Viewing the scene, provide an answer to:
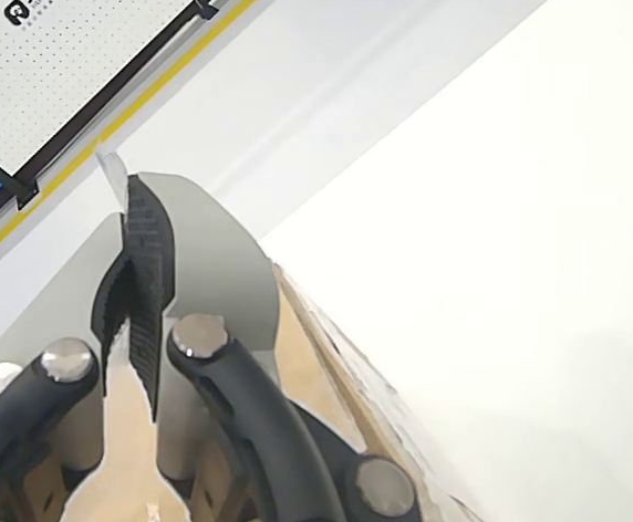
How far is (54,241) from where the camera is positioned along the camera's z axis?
1979mm

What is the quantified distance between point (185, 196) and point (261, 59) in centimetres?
190.7

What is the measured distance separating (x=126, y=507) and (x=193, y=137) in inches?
68.81

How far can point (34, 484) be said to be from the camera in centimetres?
7.2

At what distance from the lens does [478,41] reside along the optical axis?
1.46m

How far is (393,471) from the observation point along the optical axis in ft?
0.27

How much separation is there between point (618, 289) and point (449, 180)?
0.13 metres

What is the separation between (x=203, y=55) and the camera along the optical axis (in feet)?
6.87

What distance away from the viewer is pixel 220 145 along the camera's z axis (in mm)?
1748

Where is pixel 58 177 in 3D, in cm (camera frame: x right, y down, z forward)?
(-114.9, -34.1, 222.7)

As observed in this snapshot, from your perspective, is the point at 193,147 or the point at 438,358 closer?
the point at 438,358

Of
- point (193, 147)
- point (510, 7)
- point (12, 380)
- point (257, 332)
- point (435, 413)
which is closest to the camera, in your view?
point (12, 380)

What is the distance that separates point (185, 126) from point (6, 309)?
0.99m

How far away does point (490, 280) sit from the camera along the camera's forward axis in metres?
0.41

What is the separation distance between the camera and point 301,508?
0.07 meters

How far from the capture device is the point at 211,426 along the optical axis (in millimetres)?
81

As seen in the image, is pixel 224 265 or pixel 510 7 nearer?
pixel 224 265

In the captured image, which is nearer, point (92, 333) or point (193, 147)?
point (92, 333)

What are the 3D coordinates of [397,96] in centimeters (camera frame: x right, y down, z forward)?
(21.1, -42.3, 148.5)

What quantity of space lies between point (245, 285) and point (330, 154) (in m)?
1.42

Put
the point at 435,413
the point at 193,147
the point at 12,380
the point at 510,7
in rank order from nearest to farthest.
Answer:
the point at 12,380 → the point at 435,413 → the point at 510,7 → the point at 193,147

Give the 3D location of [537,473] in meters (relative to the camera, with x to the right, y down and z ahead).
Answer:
(0.113, 0.113, 0.347)

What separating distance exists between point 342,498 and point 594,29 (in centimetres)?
48.5
